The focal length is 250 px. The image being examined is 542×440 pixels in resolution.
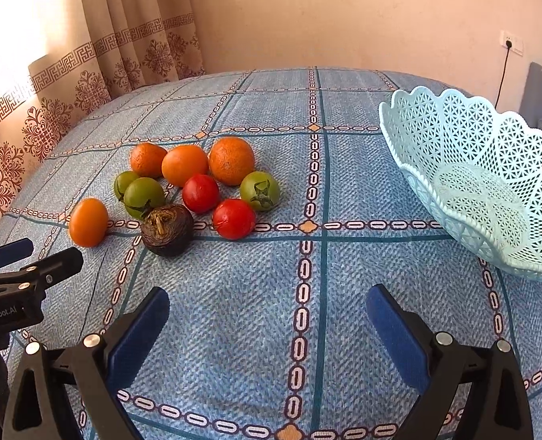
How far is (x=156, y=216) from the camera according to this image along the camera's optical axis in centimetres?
15.4

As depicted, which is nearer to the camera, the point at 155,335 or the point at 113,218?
the point at 155,335

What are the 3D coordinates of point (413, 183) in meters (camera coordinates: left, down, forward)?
(-0.078, -0.020, 0.117)

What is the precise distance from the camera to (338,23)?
76.6cm

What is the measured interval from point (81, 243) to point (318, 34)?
111.5cm

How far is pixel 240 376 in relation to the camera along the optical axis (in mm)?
108

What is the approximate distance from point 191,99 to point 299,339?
371 millimetres

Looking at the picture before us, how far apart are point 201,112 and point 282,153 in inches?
6.14

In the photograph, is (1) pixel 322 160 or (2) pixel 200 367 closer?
(2) pixel 200 367

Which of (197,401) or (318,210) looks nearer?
(197,401)

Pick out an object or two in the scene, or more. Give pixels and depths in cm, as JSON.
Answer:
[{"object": "pale blue lattice basket", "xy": [470, 146], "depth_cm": 18.5}]

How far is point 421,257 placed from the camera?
13.8cm

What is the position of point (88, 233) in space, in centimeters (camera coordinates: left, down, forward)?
(15.0, 1.1, 16.2)

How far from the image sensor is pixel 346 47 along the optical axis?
2.767 ft

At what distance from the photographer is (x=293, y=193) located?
0.624 feet

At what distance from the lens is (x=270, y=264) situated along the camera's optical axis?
15.0cm

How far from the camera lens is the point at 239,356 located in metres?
0.117

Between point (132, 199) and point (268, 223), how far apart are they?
0.108 metres
